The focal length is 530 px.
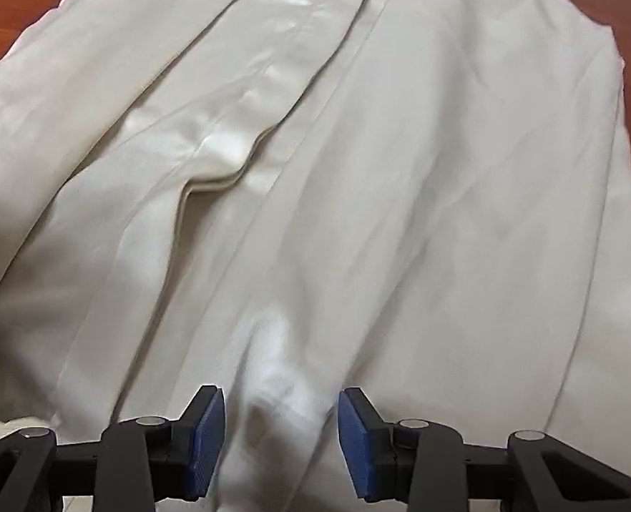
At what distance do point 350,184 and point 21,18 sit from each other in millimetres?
314

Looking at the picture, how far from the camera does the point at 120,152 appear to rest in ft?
0.83

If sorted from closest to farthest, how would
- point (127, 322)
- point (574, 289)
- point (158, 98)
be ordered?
point (127, 322)
point (574, 289)
point (158, 98)

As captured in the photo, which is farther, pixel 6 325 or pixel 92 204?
pixel 92 204

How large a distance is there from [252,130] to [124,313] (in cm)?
11.9

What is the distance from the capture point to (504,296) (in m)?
0.23

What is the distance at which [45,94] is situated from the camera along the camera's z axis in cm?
27.8

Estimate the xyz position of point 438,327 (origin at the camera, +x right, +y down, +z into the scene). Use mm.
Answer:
(51, 29, 217)

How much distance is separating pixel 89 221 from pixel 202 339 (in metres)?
0.08

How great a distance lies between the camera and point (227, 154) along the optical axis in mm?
261

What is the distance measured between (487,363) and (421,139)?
125mm

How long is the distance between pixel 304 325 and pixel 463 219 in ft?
0.32

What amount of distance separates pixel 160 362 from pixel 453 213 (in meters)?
0.15

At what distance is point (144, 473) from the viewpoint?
2.89 inches

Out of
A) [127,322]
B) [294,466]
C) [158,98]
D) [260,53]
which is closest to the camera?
[294,466]

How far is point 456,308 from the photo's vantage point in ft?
0.73

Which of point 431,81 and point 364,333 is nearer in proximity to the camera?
point 364,333

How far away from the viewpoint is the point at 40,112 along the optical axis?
26.7 centimetres

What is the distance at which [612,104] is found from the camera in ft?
1.03

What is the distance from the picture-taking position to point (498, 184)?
10.43 inches

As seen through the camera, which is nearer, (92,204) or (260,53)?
(92,204)

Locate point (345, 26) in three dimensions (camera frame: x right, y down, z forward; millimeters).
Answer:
(22, -155, 338)

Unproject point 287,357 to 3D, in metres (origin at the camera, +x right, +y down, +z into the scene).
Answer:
(-0.010, 0.039, 0.200)
